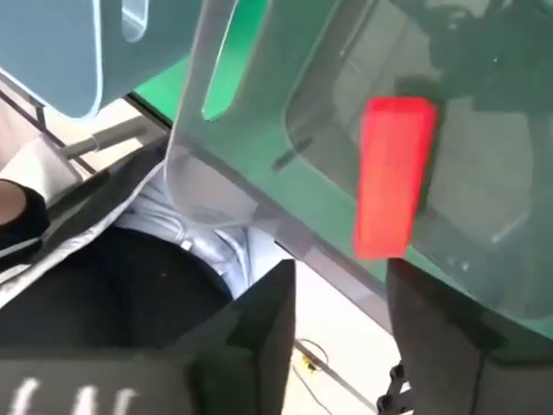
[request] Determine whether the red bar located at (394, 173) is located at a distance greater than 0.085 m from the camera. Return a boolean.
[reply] true
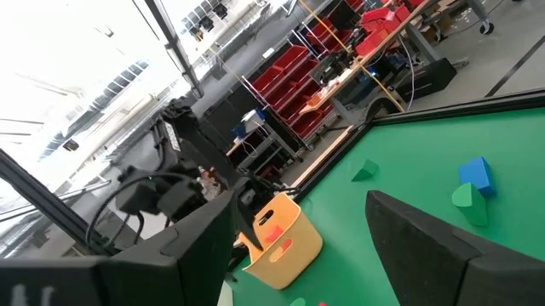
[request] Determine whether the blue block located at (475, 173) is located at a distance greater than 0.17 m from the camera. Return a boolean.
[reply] true
